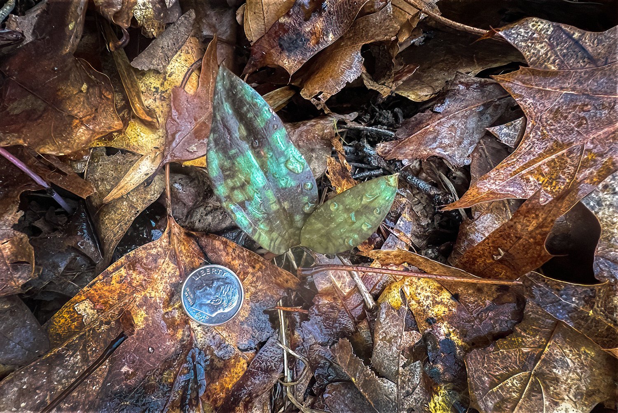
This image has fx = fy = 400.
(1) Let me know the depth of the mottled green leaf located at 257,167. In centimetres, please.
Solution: About 10.7 cm.
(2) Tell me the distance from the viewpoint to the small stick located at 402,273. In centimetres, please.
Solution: About 12.2 cm.
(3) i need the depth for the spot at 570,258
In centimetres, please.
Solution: About 12.0 cm.
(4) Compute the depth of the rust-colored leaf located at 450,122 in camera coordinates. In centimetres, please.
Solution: About 12.5 cm.
